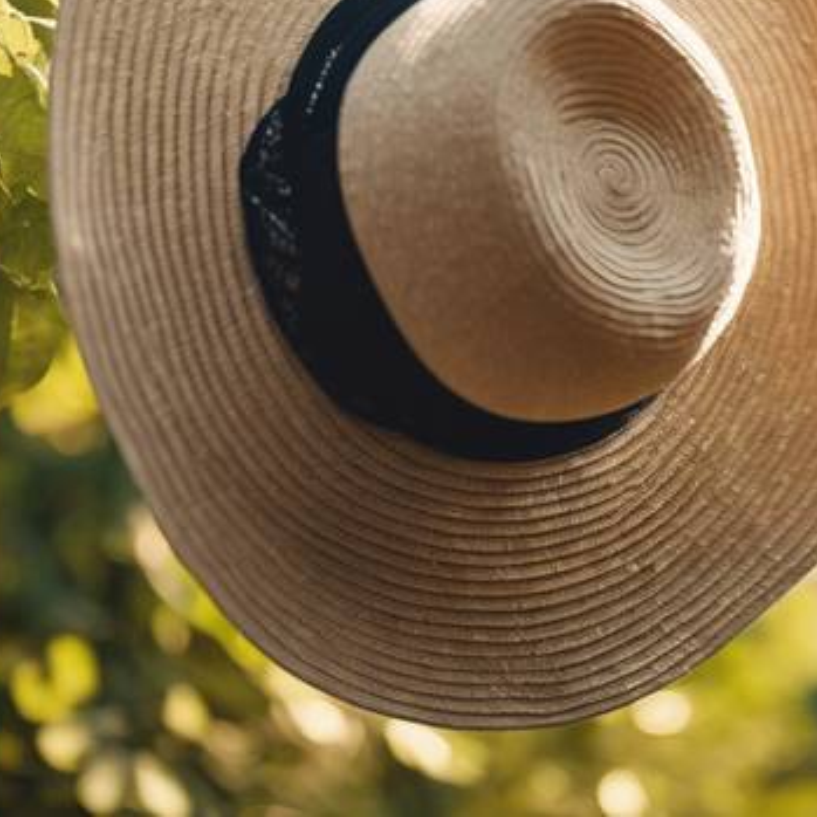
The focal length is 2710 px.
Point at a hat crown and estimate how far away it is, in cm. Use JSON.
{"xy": [551, 186], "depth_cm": 107.9}
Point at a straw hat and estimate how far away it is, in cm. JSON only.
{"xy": [481, 209], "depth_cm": 105.7}
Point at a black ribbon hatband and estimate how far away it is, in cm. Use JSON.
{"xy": [331, 253], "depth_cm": 108.4}
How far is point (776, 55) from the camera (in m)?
1.278
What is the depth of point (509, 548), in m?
1.176
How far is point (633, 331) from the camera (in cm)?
108.6
